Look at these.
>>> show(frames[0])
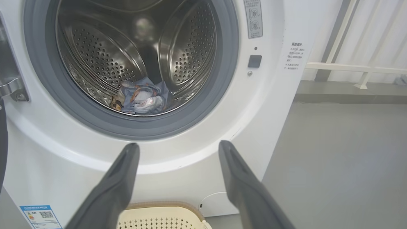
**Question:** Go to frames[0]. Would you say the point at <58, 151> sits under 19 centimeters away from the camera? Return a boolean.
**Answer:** False

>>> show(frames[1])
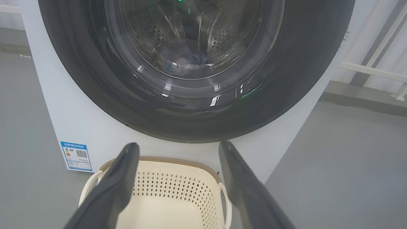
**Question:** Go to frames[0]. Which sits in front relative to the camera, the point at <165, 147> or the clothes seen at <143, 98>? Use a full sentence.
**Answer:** Comparing the point at <165, 147> with the clothes seen at <143, 98>, the nearer to the camera is the point at <165, 147>.

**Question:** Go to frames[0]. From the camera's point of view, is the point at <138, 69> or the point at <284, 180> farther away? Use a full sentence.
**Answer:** Between the point at <284, 180> and the point at <138, 69>, the one lying at greater depth is the point at <284, 180>.

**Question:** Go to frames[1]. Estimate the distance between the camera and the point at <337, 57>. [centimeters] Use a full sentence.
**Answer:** Relative to the camera, the point at <337, 57> sits at a depth of 38.3 centimeters.

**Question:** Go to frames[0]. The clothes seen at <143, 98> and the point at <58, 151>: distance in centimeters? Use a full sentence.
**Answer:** The actual distance between the clothes seen at <143, 98> and the point at <58, 151> is close to 21.3 centimeters.

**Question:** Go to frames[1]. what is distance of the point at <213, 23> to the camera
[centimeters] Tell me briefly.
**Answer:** The point at <213, 23> is at a depth of 36.5 centimeters.

